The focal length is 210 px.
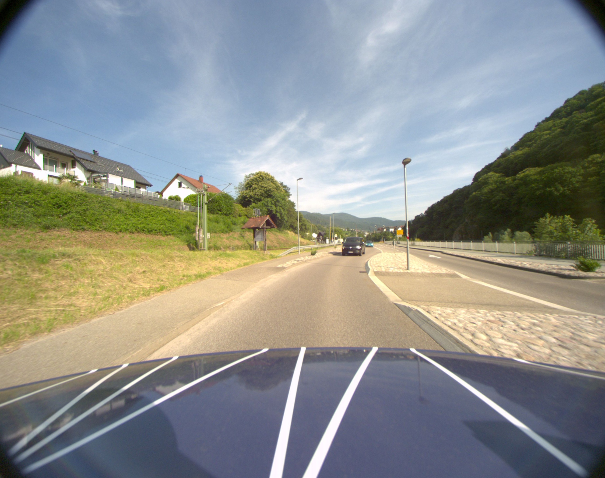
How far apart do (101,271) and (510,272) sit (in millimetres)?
17160

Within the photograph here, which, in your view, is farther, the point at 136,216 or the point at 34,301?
the point at 136,216

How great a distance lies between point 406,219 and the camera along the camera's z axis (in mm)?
9795

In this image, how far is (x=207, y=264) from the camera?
10216 mm

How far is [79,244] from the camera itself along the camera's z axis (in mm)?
16388

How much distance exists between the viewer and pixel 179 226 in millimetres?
27168

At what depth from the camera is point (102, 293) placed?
5.01 metres

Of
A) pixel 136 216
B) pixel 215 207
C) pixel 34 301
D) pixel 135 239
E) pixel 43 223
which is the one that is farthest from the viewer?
pixel 215 207

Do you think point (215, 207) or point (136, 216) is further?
point (215, 207)

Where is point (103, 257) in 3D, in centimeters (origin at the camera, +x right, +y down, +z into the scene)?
(-640, 50, 679)

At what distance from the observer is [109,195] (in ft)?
80.3

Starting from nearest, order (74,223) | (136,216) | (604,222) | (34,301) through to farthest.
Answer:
(34,301) < (74,223) < (136,216) < (604,222)

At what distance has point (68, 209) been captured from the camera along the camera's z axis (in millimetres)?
18232

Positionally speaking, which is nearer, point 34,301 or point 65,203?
point 34,301

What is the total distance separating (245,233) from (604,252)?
3885cm

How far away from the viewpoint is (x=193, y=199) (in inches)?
1596

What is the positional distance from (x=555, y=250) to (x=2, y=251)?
36309 mm

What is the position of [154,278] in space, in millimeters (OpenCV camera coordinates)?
(-4772, 1197, 6804)

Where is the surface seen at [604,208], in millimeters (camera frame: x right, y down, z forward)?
(103456, -11454, 73033)

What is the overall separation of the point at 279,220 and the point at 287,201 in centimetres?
680

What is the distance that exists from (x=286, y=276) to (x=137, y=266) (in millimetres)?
5522

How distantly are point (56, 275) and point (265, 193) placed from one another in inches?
2051

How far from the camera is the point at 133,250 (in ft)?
62.8
